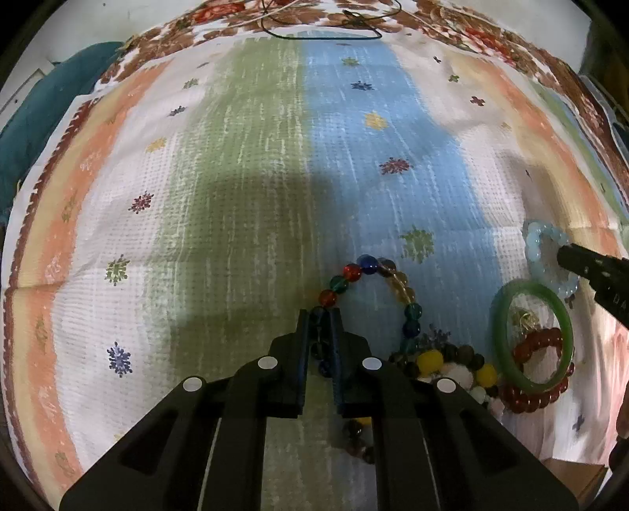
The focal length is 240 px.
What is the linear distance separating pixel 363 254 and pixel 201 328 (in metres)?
0.095

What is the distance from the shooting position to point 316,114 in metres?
0.170

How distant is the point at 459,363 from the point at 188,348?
0.468 ft

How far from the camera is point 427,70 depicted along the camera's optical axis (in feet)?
0.690

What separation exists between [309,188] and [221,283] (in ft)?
0.249

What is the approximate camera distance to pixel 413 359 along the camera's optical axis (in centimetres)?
10.8

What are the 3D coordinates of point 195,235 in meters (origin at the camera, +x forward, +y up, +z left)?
(0.131, 0.014, 0.074)

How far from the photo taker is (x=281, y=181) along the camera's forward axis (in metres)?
0.146

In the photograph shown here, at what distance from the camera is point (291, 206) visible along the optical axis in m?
0.139

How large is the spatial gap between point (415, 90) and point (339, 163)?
0.145 meters

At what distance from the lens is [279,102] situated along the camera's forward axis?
0.177 m

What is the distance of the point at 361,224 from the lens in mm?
133

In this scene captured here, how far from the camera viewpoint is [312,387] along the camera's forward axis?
104 mm

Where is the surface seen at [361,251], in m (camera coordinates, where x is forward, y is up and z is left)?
(0.127, 0.004, -0.022)

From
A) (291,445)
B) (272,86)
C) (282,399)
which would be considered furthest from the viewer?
(272,86)

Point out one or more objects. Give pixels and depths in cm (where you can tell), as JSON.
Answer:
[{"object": "striped woven cloth", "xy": [244, 165], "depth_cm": 15.0}, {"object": "green bangle", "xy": [530, 337]}, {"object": "dark cord", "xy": [322, 38]}, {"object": "teal cushion", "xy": [35, 117]}, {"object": "red bead bracelet", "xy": [527, 397]}]

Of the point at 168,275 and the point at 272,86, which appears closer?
the point at 168,275
